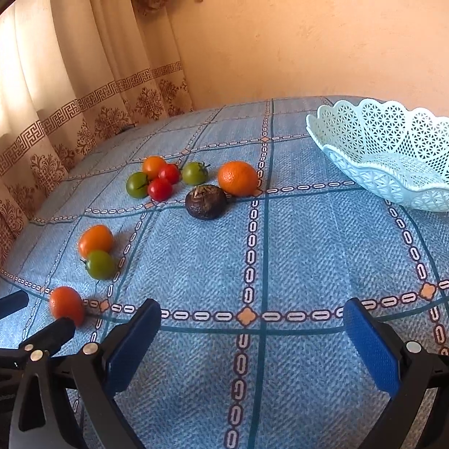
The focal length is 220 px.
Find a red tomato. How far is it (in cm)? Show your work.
Position in the image: (160, 190)
Edges: (151, 198), (168, 181)
Size in the image = √((168 − 151)² + (198 − 181)²) = 24 px
Actual size ≈ 2.7 cm
Distance from the camera = focal length × actual size / size in the image = 220 × 2.7 / 24 = 24.8 cm
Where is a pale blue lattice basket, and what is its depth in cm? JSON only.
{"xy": [415, 160], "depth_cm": 20.6}
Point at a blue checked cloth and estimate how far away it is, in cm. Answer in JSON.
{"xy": [251, 377], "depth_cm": 11.1}
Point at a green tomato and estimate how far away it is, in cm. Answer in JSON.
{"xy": [100, 264], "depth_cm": 16.9}
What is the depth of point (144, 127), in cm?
50.5
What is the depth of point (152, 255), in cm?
18.9
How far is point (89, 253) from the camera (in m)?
0.174
